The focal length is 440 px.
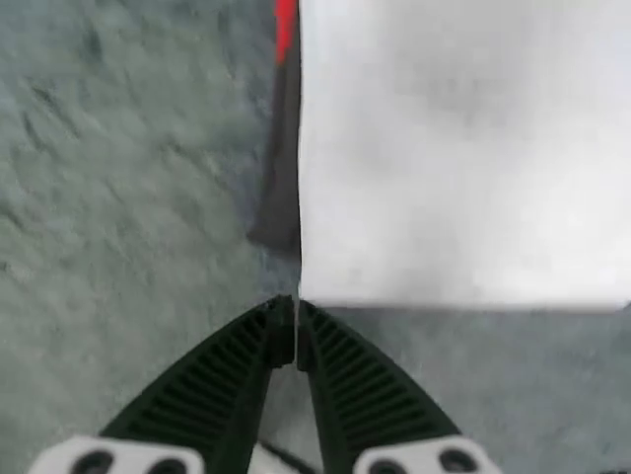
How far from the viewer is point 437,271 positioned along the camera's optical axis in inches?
7.30

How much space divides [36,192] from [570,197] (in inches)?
9.81

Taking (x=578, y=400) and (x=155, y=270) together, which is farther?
(x=578, y=400)

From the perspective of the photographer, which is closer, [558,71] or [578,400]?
[558,71]

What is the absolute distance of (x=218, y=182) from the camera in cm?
22.8

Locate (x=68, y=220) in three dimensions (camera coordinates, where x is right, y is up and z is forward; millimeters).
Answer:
(-134, 9, 233)

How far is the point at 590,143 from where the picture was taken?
0.560 ft

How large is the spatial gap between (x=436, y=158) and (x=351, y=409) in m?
0.11

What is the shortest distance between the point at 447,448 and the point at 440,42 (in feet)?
0.46

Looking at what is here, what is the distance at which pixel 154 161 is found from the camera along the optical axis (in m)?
0.22

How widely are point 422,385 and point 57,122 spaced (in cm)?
24.3

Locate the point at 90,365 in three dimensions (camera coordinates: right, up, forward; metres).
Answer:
(-0.137, -0.075, 0.260)

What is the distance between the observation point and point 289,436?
27.5cm

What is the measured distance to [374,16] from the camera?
6.37 inches

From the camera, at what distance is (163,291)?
24.6 centimetres

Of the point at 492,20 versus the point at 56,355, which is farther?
the point at 56,355

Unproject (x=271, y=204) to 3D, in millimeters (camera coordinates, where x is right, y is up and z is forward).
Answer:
(-25, 15, 204)

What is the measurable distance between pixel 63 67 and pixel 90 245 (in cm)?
8.8

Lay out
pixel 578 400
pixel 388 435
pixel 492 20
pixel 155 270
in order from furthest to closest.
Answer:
pixel 578 400 > pixel 155 270 > pixel 492 20 > pixel 388 435

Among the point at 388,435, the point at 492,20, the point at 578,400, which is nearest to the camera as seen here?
the point at 388,435

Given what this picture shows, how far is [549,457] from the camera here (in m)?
0.28

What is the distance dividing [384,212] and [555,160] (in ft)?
0.22

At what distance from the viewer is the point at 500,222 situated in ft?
0.58
